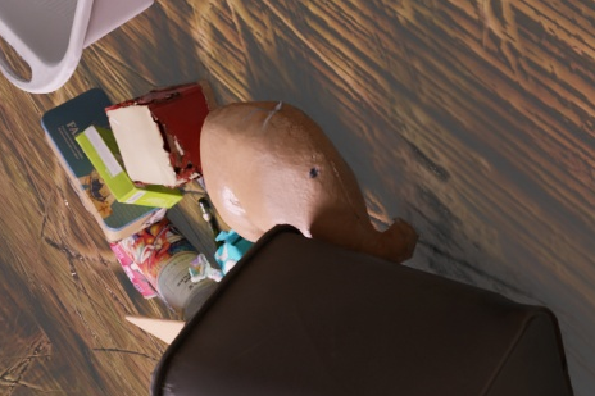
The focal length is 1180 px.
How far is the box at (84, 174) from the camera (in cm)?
138.8
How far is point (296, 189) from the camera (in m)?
0.88
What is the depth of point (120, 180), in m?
1.27
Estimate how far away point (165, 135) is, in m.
1.08
